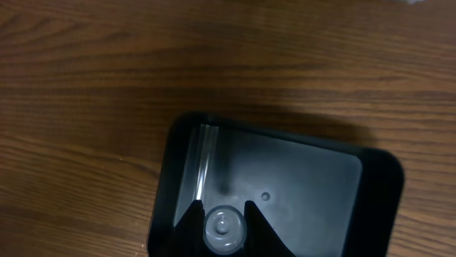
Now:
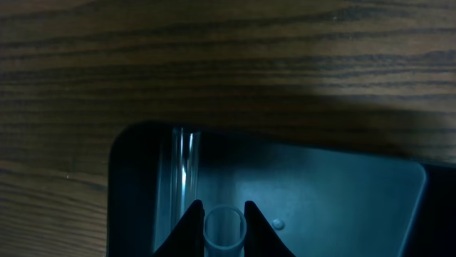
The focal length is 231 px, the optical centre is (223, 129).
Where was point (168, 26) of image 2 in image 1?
[201, 66]
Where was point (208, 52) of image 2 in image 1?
[224, 83]
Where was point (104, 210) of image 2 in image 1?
[143, 185]
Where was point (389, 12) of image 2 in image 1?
[332, 66]
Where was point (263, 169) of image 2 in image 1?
[256, 158]
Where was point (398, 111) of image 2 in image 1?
[341, 125]
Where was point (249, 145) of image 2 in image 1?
[247, 142]
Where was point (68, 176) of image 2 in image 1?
[121, 159]
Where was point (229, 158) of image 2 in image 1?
[234, 150]
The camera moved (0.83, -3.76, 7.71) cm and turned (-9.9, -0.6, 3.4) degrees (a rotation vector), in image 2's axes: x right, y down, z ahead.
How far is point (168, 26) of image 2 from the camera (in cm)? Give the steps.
In image 1: (201, 66)
Lens distortion: small
Without the rotation = (201, 66) rotated by (9.9, 0.6, -3.4) degrees = (197, 22)
Shift in x = 197 - 168 = 29 px
Pixels from centre = 197 - 223 = -26 px
Depth = (focal length · move right - pixels from centre · move ahead) / shift = (231 · 0.83 - (-26) · 7.71) / 29 = (191.73 - (-200.46)) / 29 = 392.19 / 29 = 13.5 cm
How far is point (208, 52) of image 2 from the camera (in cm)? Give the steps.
In image 1: (224, 83)
Lens distortion: small
Without the rotation = (224, 83) rotated by (9.9, 0.6, -3.4) degrees = (222, 40)
Shift in x = 222 - 208 = 14 px
Pixels from centre = 222 - 223 = -1 px
Depth = (focal length · move right - pixels from centre · move ahead) / shift = (231 · 0.83 - (-1) · 7.71) / 14 = (191.73 - (-7.71)) / 14 = 199.44 / 14 = 14.2 cm
